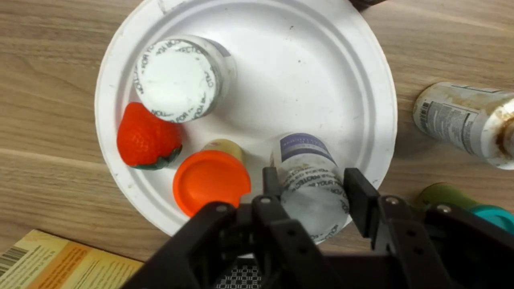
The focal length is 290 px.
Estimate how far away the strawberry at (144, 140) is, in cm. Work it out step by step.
Physical size ≈ 4.2 cm
Opposite edges: (119, 126), (175, 158)
Size in the image = √((175 − 119)² + (158 − 126)²) = 64 px
Distance = focal length × physical size / size in the image = 290 × 4.2 / 64 = 19.0 cm
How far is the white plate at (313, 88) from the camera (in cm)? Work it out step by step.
Physical size ≈ 21.0 cm
Opposite edges: (97, 132), (387, 64)
Size in the image = √((387 − 97)² + (132 − 64)²) = 298 px
Distance = focal length × physical size / size in the image = 290 × 21.0 / 298 = 20.4 cm
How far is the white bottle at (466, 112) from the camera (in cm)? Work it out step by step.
Physical size ≈ 4.1 cm
Opposite edges: (462, 149), (470, 86)
Size in the image = √((470 − 462)² + (149 − 86)²) = 64 px
Distance = focal length × physical size / size in the image = 290 × 4.1 / 64 = 18.6 cm
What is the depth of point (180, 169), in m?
0.179
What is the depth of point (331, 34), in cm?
19.5
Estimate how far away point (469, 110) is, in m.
0.169
